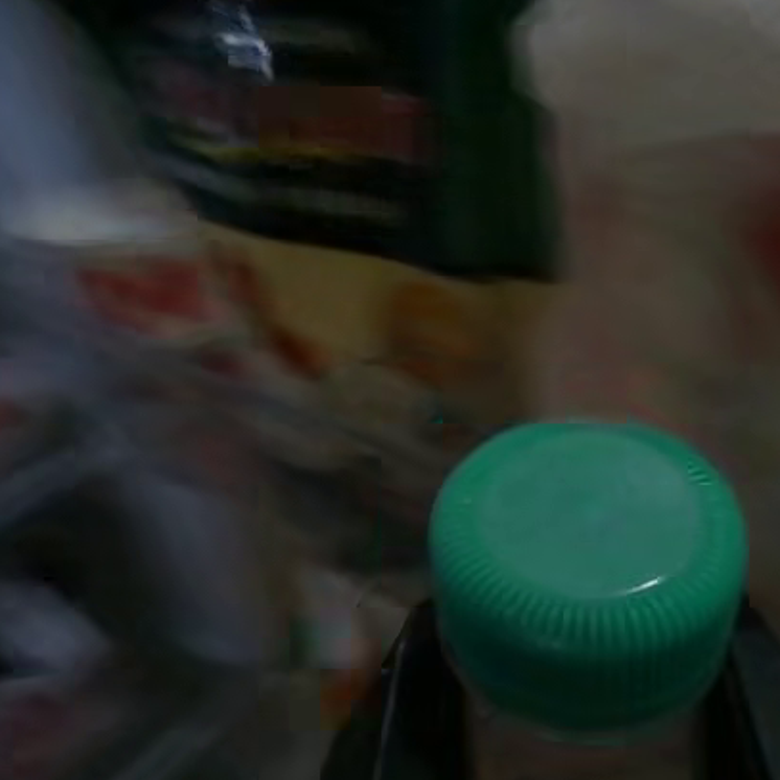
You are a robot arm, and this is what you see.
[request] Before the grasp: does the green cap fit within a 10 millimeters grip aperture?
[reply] No.
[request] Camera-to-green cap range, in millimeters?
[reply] 71 millimeters.
